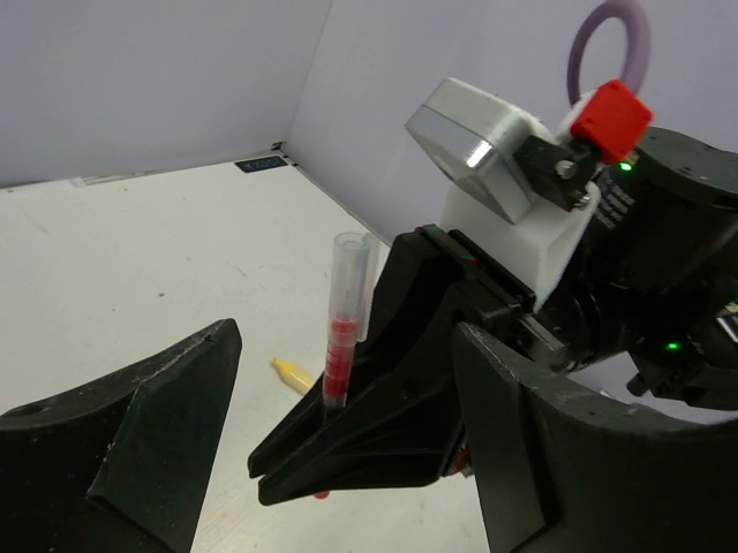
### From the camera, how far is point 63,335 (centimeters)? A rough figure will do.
45

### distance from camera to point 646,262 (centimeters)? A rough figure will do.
19

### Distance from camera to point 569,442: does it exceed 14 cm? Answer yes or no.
no

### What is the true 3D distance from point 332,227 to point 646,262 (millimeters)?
615

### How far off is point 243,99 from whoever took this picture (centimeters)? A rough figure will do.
77

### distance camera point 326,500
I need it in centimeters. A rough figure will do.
44

